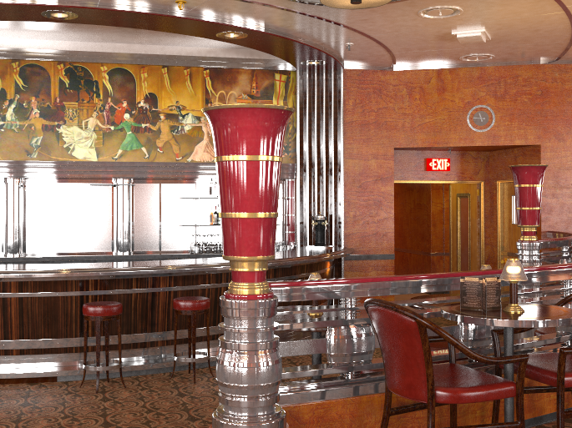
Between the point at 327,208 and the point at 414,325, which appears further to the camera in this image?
the point at 327,208

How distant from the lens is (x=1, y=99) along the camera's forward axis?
31.3 feet

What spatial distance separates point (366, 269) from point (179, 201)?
281 centimetres

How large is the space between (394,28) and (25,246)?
5.54 m

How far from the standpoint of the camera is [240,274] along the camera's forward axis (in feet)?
9.83

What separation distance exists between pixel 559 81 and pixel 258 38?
4412 mm

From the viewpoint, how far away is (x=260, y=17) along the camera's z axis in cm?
776

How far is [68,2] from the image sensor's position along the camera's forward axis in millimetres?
7032

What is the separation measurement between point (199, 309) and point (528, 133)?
5.69 meters

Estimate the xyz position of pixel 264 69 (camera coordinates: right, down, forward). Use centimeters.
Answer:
(-31, -203, 1038)

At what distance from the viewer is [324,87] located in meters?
10.4

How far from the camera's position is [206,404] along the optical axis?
20.0ft

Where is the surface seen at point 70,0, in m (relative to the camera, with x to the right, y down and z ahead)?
(-2.07, -2.05, 7.04)

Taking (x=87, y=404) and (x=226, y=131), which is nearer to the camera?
(x=226, y=131)

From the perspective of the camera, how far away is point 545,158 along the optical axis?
10183 millimetres

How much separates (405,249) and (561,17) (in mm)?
7327

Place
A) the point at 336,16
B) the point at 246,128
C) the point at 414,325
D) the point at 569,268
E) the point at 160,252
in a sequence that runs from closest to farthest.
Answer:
the point at 246,128 < the point at 414,325 < the point at 569,268 < the point at 336,16 < the point at 160,252

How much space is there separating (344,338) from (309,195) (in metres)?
6.93

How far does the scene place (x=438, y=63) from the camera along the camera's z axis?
10364mm

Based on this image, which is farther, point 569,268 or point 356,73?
point 356,73

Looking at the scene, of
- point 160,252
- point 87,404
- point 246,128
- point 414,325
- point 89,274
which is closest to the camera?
point 246,128

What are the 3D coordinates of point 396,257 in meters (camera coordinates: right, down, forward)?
(2.23, 0.88, 15.05)

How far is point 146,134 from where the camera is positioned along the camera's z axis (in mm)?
10023
